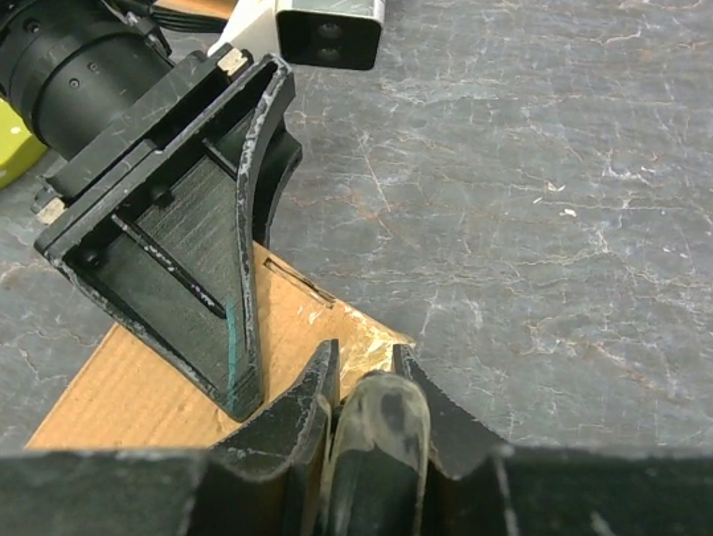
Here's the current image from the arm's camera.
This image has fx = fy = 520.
**Question:** How far from the camera would you say the spot at (x=130, y=176) is? A rough figure will do. Reply in plain English.
**Answer:** 167 millimetres or so.

**Question:** I need to know: is the spot at (x=273, y=163) nearer the camera than the spot at (x=304, y=158) is?
**Answer:** Yes

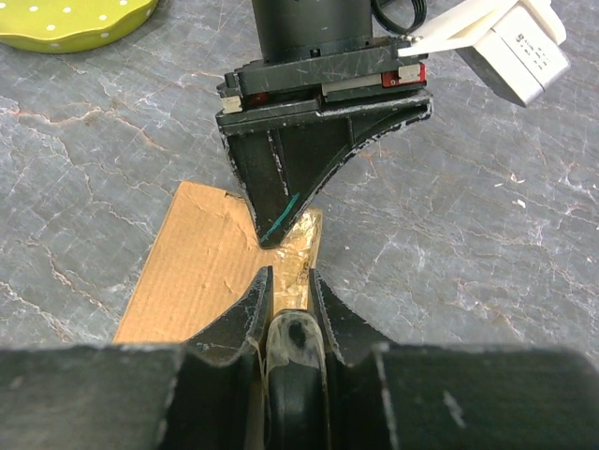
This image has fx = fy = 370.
**Question:** How far from the camera would you say the spot at (x=127, y=187) is? A rough figure will do. Reply in plain English.
**Answer:** 286 millimetres or so.

**Question:** I need to know: is the spot at (x=440, y=161) nearer the camera than the spot at (x=30, y=224) is?
**Answer:** No

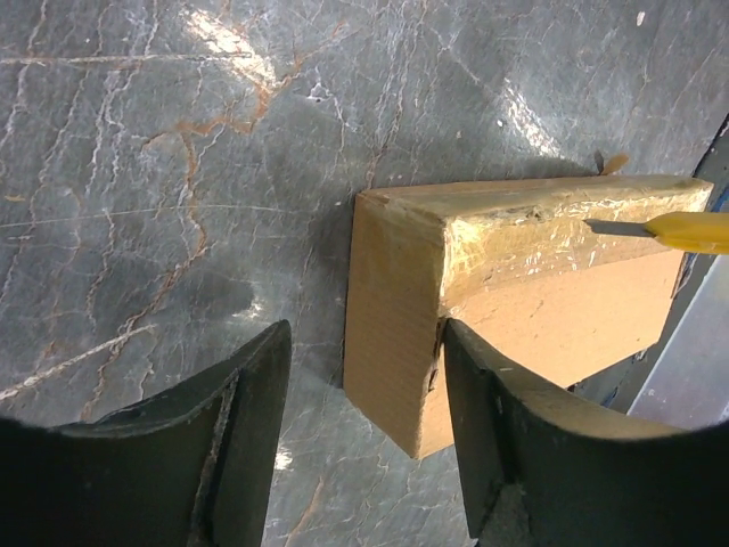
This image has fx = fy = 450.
**Question:** How far from the camera would you say the spot at (x=406, y=447) is? A rough figure will do. Reply in plain English.
**Answer:** 163 millimetres or so.

**Question:** I need to know: is the spot at (x=459, y=354) nearer the camera than the spot at (x=350, y=86) is?
**Answer:** Yes

